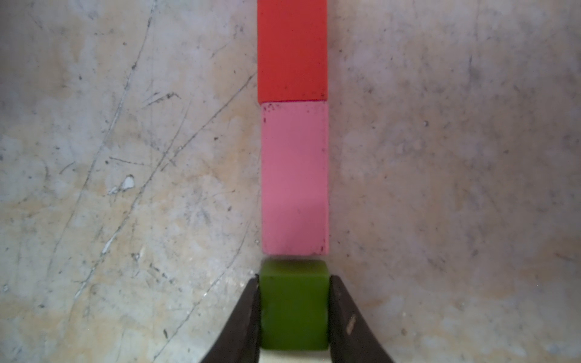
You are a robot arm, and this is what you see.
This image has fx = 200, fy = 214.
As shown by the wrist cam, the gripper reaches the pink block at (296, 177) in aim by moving up.
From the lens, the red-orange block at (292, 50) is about three inches away.
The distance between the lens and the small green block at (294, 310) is three inches.
